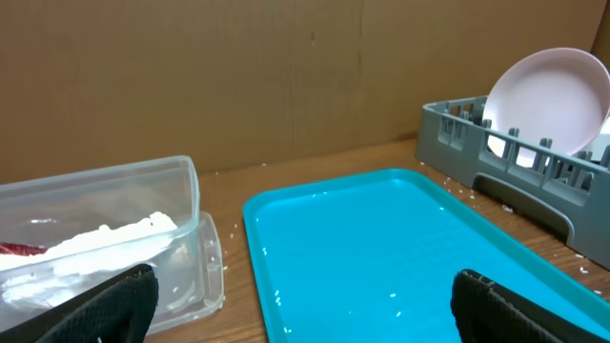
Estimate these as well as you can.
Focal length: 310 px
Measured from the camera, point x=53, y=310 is 6.4 centimeters away.
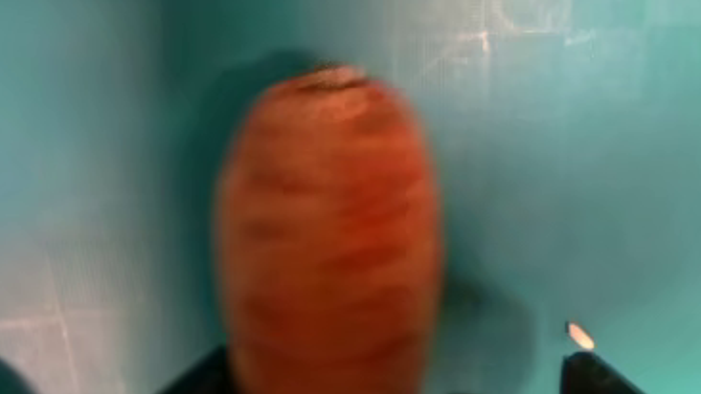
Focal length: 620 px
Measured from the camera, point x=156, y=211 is 9.2 centimeters away.
